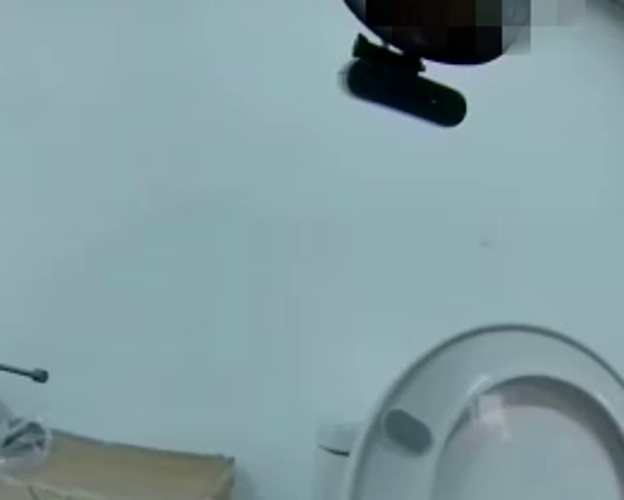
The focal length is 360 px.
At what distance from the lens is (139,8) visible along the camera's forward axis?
836 millimetres

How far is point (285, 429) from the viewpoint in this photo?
0.44 m

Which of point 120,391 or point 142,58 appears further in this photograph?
point 142,58

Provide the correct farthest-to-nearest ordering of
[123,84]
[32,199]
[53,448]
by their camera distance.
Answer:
[123,84] > [32,199] > [53,448]

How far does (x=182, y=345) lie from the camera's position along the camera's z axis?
47.1cm

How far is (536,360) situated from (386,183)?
1.367ft

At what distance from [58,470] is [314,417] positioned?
0.32 meters

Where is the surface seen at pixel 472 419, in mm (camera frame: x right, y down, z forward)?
(134, 134, 260)

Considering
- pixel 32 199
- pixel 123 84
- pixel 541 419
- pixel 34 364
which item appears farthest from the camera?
pixel 123 84

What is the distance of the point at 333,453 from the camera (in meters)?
0.27

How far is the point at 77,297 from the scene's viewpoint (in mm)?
481

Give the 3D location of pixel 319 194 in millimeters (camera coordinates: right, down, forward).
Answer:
(12, -92, 612)

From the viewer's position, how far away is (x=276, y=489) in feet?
1.31

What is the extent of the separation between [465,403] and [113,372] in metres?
0.44

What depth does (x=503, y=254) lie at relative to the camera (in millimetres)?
613

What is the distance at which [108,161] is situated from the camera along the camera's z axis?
1.961 feet

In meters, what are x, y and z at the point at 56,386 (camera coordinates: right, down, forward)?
(-0.365, 0.179, 0.419)

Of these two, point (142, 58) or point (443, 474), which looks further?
point (142, 58)

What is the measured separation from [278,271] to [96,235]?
29.9 centimetres

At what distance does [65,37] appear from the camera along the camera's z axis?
2.516 feet

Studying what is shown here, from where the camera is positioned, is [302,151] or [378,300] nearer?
[378,300]

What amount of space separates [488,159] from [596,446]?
591 millimetres

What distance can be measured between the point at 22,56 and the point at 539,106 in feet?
4.20
